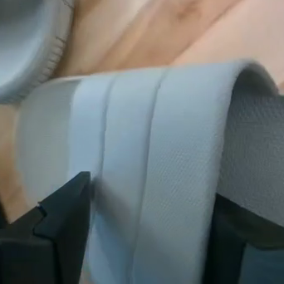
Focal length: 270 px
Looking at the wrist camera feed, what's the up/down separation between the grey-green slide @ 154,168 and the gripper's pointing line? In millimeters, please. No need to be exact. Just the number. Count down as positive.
-18
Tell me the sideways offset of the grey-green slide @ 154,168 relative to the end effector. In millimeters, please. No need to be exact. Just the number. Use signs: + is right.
+5
